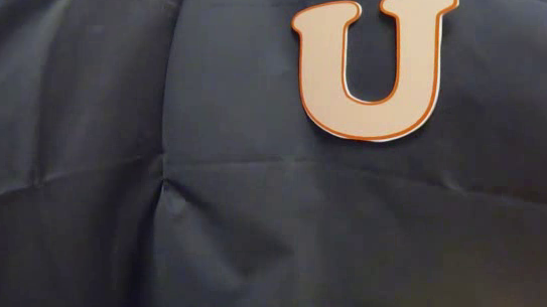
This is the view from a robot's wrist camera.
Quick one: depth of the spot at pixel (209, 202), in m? Depth: 0.639 meters.
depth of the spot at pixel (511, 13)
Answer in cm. Depth: 36.1 centimeters.
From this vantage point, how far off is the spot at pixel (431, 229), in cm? Close to 45.1 centimeters.
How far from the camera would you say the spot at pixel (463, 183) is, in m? That's 0.420 meters.
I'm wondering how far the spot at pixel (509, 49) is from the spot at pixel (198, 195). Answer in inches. Around 24.5 inches.
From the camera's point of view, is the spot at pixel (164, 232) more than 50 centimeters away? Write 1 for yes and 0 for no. 1
